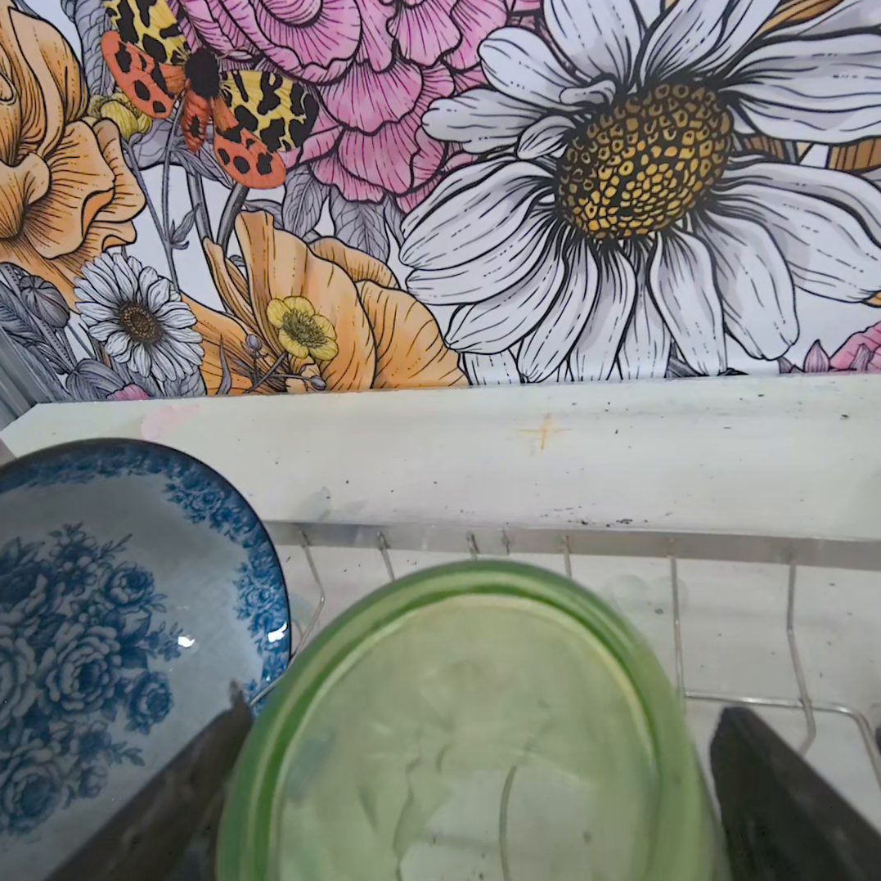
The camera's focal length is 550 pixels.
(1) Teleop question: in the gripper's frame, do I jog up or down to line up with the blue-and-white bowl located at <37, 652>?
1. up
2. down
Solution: 2.
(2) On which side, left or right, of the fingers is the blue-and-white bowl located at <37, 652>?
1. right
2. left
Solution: 2.
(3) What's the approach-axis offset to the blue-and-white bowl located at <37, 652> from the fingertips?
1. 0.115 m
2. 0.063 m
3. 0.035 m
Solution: 2.
